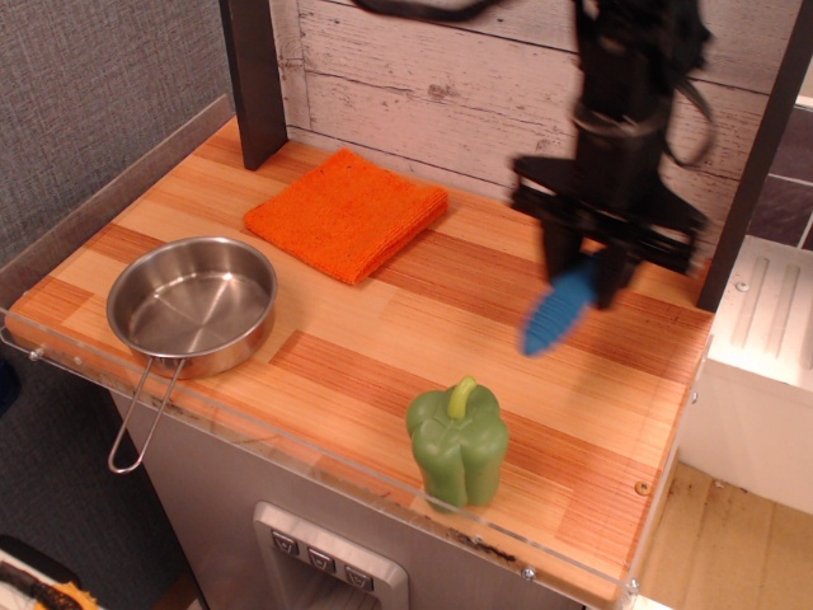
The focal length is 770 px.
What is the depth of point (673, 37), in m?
0.302
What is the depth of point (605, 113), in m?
0.338
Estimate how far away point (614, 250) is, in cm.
37.7
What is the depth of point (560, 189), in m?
0.380
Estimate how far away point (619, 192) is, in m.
0.358
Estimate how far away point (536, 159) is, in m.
0.397
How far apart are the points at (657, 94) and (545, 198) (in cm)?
8.9
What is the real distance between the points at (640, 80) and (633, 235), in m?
0.082
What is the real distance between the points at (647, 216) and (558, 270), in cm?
6.3
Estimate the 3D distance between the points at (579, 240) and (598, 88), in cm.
10.2
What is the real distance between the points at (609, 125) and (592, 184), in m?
0.037
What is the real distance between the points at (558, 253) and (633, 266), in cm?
4.0
